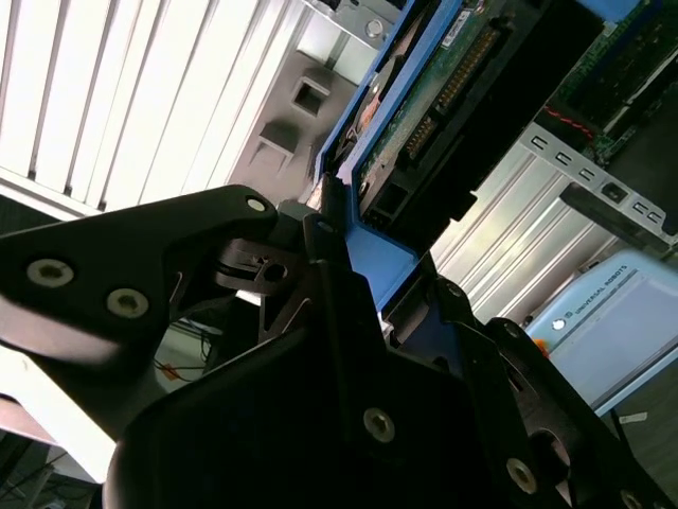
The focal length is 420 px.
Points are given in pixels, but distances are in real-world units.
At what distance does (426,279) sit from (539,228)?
0.43 m

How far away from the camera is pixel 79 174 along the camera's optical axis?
0.47m

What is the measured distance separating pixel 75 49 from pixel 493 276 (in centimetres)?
52.7

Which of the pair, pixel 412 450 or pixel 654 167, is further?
pixel 654 167

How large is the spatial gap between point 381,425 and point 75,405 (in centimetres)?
4.7

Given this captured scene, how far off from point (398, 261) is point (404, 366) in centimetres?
5.1

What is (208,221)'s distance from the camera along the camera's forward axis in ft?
0.31

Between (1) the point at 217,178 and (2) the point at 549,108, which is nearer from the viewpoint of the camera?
(2) the point at 549,108

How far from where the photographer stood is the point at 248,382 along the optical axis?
0.225 ft

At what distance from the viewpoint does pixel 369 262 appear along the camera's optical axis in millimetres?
134

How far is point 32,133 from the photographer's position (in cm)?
44.7

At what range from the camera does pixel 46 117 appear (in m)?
0.44

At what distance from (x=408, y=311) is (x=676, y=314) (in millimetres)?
585

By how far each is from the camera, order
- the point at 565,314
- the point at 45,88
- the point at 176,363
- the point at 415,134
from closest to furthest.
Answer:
the point at 415,134 → the point at 45,88 → the point at 565,314 → the point at 176,363

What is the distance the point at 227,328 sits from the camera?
1382 mm

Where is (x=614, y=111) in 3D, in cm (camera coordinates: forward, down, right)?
(35.0, -11.8, 23.4)

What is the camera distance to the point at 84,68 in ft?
1.35

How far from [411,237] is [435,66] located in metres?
0.05

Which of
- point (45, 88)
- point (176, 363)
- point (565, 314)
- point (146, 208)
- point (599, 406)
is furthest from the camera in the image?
point (176, 363)

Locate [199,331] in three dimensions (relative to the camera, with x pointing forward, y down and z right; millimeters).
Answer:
(1433, 273, -473)

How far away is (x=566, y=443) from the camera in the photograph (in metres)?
0.10

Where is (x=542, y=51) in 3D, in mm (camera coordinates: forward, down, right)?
(104, -50, 51)

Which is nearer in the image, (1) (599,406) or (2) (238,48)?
(2) (238,48)
